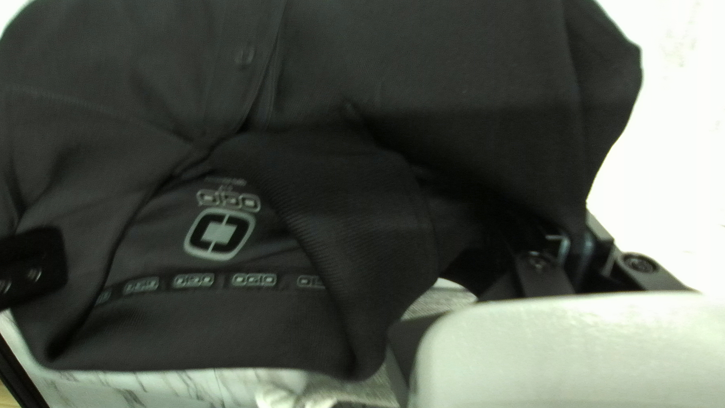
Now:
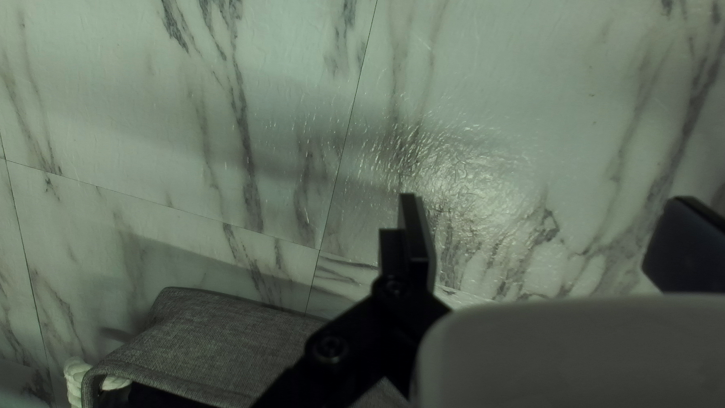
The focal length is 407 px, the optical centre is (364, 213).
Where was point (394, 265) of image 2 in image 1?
on the gripper
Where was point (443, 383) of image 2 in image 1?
on the gripper
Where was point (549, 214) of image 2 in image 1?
out of view
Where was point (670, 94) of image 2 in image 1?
out of view
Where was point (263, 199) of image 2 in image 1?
hidden
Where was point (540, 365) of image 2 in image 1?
on the gripper
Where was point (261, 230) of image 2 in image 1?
hidden
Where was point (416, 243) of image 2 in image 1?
on the gripper
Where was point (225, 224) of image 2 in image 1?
hidden
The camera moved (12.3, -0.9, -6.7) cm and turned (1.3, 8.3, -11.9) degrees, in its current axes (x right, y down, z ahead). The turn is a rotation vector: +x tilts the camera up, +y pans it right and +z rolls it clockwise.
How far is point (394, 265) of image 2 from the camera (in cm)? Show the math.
In image 1: it moves with the camera, so can't triangulate
Depth by eye ≈ 11.4 cm
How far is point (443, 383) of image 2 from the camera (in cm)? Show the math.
In image 1: it moves with the camera, so can't triangulate
Depth by eye ≈ 6.5 cm
